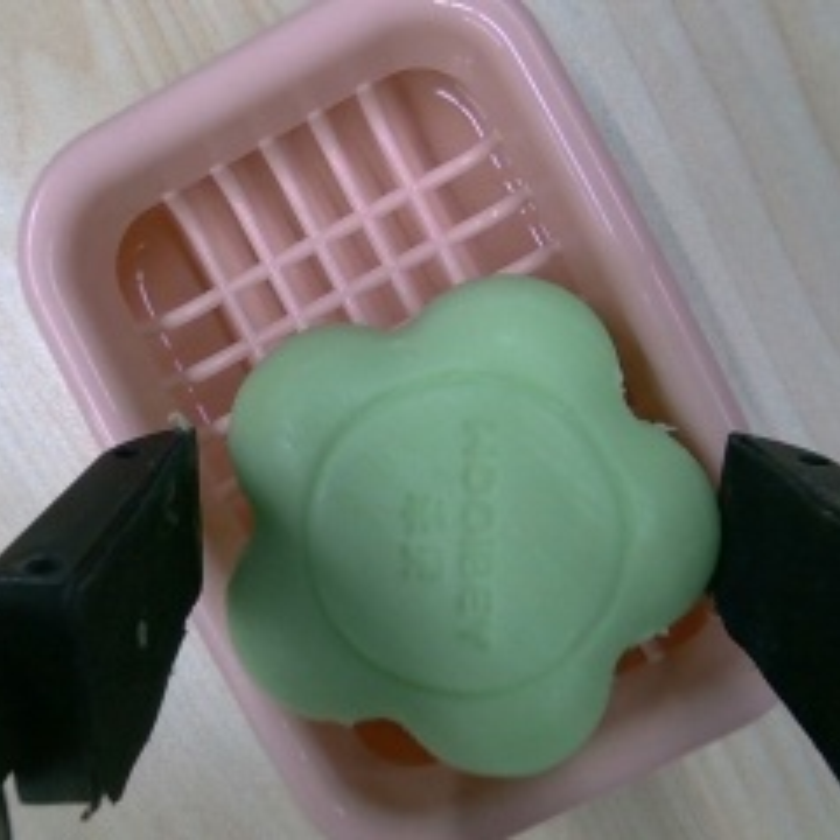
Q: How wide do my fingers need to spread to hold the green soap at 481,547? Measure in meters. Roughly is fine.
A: About 0.05 meters
